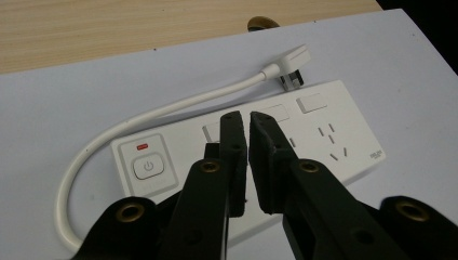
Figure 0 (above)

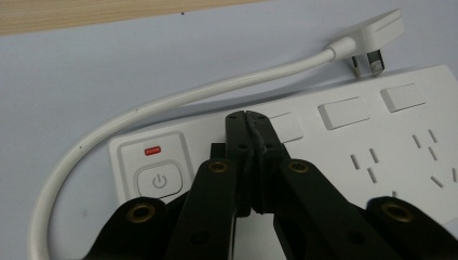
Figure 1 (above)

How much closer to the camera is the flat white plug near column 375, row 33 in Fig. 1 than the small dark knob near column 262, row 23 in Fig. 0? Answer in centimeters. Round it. 17 cm
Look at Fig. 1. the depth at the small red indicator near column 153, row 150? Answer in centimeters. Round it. 10 cm
